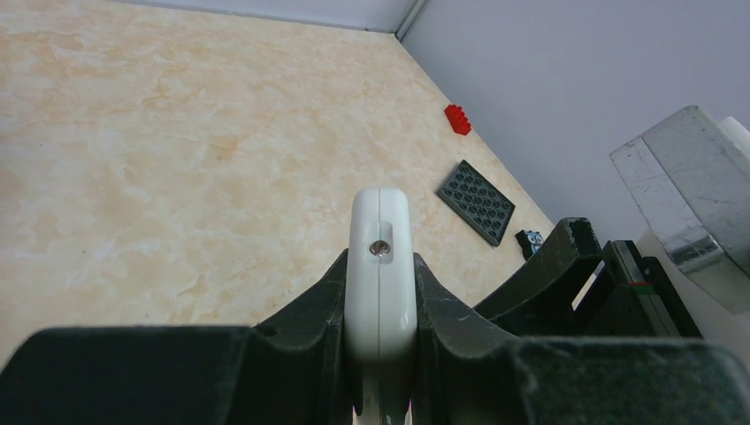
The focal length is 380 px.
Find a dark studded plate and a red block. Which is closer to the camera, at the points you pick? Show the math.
Dark studded plate: pixel (467, 192), depth ~ 64.0 cm
Red block: pixel (454, 111), depth ~ 77.4 cm
Compare the depths: 64.0 < 77.4
Closer: dark studded plate
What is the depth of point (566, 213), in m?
0.790
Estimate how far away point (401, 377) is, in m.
0.091
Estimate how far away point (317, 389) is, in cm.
6.3
